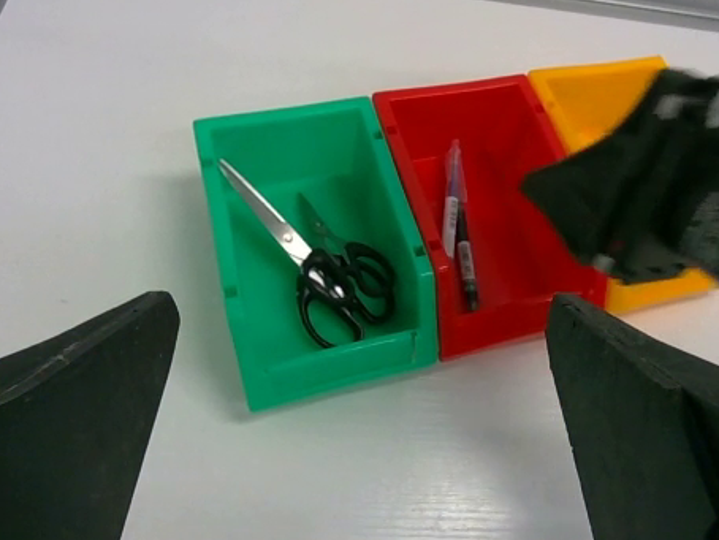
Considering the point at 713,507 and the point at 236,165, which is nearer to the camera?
the point at 713,507

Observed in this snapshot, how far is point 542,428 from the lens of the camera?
39.9 cm

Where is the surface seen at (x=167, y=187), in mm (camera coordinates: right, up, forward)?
(-139, 60, 449)

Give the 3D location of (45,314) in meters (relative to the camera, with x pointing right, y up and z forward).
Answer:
(-0.199, -0.028, 0.399)

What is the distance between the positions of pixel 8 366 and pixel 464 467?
1.068ft

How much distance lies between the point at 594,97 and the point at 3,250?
17.23 inches

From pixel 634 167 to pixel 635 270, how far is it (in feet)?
0.169

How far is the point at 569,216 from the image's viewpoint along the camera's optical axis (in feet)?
0.993

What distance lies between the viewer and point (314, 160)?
16.79 inches

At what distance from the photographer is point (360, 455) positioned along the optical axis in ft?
1.247

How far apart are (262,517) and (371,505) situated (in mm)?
63

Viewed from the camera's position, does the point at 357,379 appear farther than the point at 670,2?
No

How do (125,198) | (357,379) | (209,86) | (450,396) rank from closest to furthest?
(357,379) < (450,396) < (125,198) < (209,86)

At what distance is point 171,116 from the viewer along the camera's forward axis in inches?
18.79

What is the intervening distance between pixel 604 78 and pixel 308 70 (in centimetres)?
23.7

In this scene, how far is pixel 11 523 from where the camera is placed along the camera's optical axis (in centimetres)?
8.9

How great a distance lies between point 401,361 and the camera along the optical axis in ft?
1.228

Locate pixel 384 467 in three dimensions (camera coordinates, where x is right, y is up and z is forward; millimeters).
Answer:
(15, -119, 378)

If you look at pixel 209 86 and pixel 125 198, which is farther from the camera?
pixel 209 86

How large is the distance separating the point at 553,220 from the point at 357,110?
0.493ft

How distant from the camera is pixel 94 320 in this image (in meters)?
0.123

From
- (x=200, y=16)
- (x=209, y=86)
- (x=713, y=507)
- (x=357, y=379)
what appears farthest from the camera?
(x=200, y=16)

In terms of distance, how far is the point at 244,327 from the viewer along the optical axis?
0.327 meters
